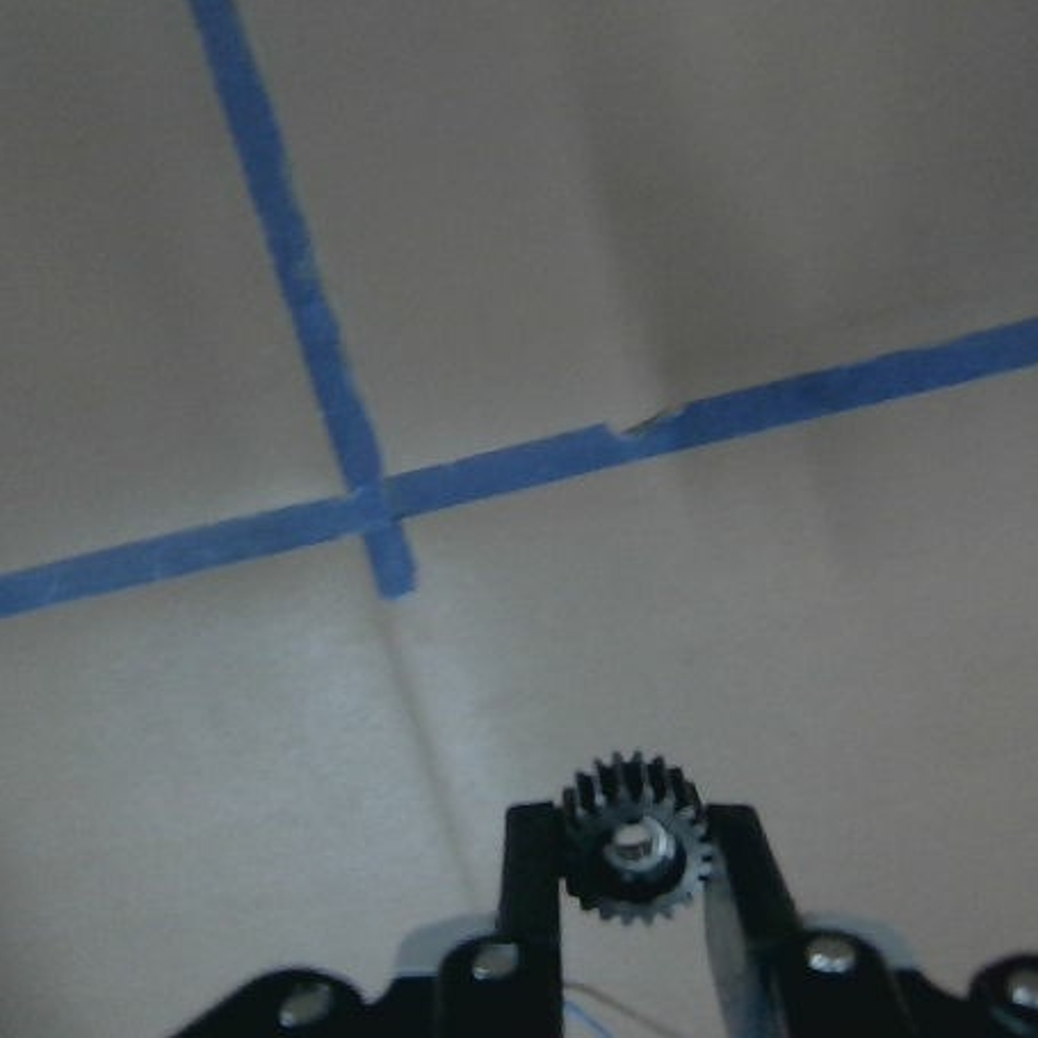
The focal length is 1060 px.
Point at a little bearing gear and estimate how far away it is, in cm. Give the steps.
Pixel: (642, 854)
Opposite edges: (634, 753), (640, 917)
Size in the image = √((640 - 634)² + (917 - 753)²) = 164 px
True size ≈ 2.1 cm
Depth = focal length · true size / size in the image = 1060 · 2.1 / 164 = 13.6 cm
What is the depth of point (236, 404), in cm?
23.1
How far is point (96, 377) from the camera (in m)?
0.231
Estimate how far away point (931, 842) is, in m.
0.253
